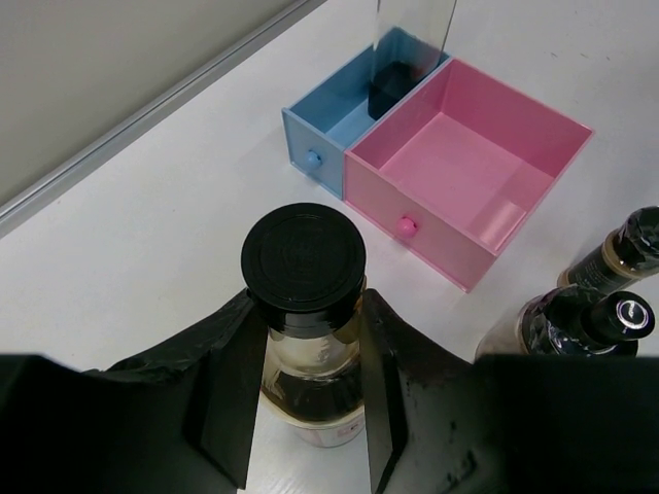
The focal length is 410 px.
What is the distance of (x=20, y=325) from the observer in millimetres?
349

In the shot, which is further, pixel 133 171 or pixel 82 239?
pixel 133 171

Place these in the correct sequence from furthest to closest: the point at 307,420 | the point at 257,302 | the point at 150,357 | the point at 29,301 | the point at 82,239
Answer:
the point at 82,239 > the point at 29,301 > the point at 307,420 > the point at 257,302 > the point at 150,357

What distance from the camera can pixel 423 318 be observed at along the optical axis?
1.140ft

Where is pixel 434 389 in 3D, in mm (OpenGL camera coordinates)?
(12, -16, -48)

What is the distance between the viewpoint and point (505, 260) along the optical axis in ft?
1.223

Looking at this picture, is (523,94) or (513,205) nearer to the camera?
(523,94)

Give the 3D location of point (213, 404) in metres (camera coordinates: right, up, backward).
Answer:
(-0.023, -0.031, -0.080)

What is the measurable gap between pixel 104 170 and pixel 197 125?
0.110 meters

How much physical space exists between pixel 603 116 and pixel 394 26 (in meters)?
0.276

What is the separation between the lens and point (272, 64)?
0.503 metres

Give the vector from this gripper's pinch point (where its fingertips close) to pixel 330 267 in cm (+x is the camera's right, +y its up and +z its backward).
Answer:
(0.6, 1.2, 4.1)

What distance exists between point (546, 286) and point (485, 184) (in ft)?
0.381

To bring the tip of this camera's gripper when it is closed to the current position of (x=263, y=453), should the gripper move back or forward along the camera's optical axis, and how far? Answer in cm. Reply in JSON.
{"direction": "forward", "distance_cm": 15.1}

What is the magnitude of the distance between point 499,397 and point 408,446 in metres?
0.031

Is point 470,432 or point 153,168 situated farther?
point 153,168

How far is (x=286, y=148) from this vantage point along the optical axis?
438 millimetres

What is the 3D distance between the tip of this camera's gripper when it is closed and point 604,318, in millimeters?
160

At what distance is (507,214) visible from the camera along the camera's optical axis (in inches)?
15.42

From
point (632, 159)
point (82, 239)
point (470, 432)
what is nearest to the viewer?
point (470, 432)

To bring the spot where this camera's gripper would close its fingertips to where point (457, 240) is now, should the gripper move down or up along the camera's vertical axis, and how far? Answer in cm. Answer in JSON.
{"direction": "up", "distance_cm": 2.5}

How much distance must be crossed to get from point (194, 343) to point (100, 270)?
33.7 centimetres

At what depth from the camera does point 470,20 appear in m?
0.540

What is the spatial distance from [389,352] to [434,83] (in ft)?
1.217

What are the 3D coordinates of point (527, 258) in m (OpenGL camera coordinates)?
(0.184, -0.008, -0.374)

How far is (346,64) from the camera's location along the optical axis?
1.299 ft

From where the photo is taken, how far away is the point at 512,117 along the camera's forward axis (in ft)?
1.300
